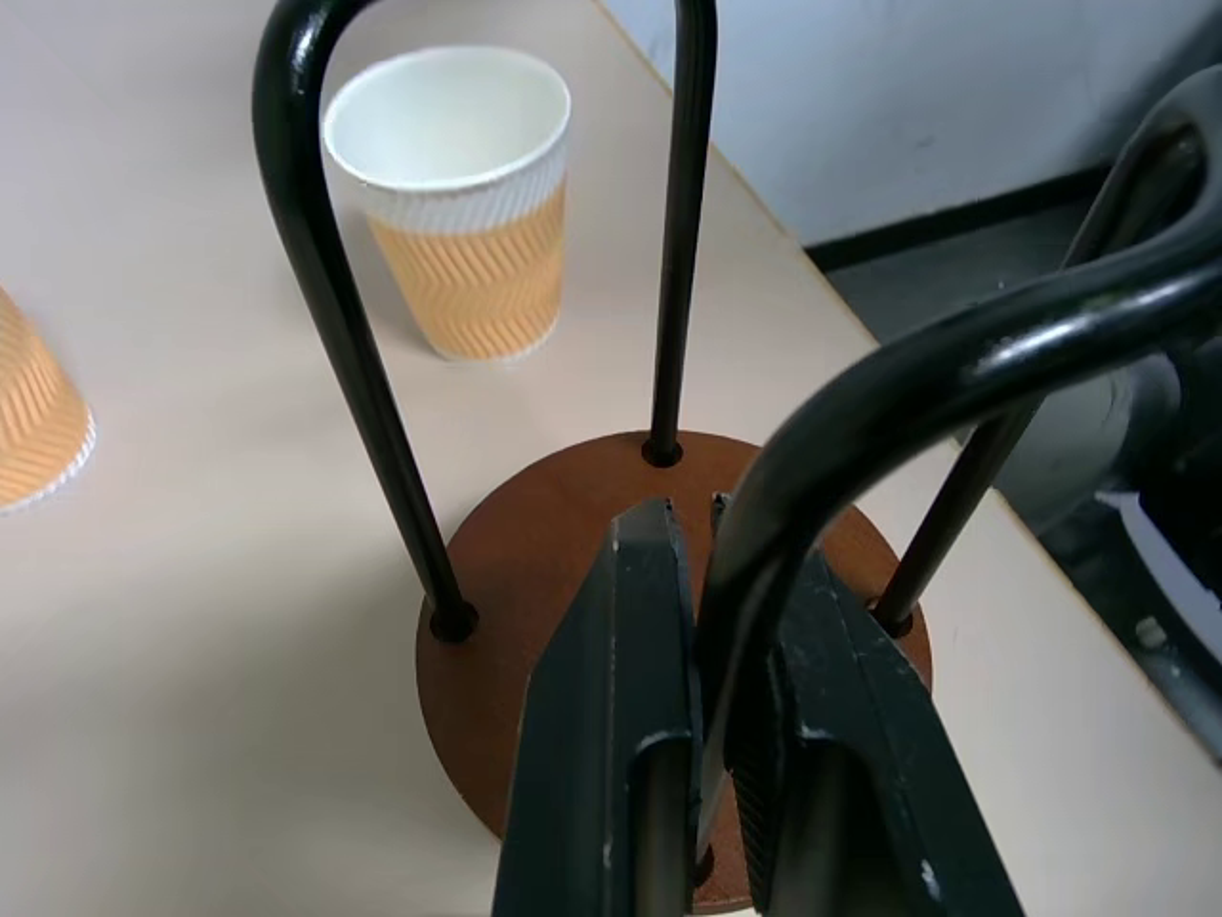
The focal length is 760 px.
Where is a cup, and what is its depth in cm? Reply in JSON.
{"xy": [447, 138], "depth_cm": 27.1}
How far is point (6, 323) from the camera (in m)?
0.215
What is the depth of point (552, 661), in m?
0.067
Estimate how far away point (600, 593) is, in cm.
7.3
